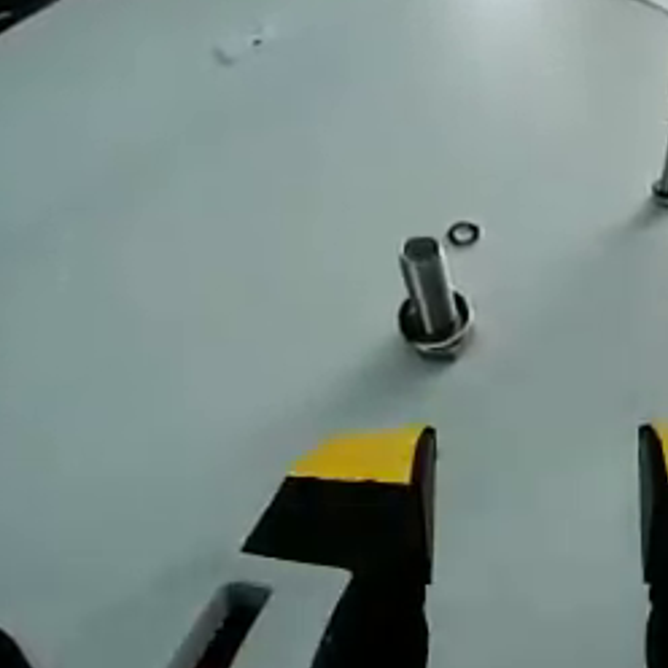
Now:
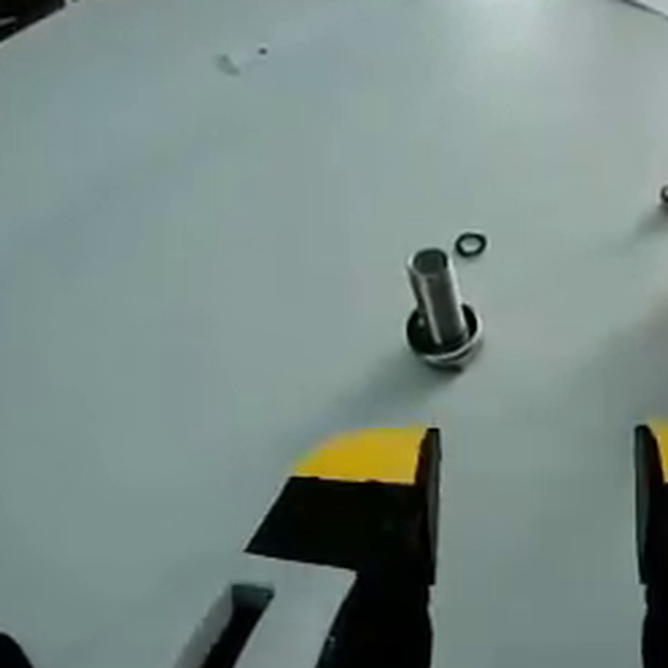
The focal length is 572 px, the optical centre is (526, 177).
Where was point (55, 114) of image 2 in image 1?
[49, 107]
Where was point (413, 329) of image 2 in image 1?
[405, 318]
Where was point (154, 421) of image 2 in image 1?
[147, 412]
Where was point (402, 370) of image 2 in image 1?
[394, 358]
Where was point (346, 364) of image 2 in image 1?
[338, 355]
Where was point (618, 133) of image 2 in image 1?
[611, 123]
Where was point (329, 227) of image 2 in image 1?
[322, 217]
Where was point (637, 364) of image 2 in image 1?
[629, 354]
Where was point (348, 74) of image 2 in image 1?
[342, 64]
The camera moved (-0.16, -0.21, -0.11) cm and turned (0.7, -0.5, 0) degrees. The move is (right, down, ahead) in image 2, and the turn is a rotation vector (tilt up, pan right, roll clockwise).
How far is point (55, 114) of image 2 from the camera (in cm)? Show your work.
In image 1: (49, 107)
Lens distortion: too large to triangulate
Depth ≈ 47.9 cm
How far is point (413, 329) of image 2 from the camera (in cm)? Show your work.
In image 1: (405, 318)
Lens distortion: small
Corrected for the turn = (405, 318) rotated by (-0.7, 0.5, 0) degrees = (410, 325)
Disparity in y = 325 − 329 = -4 px, too small to triangulate
Depth ≈ 27.0 cm
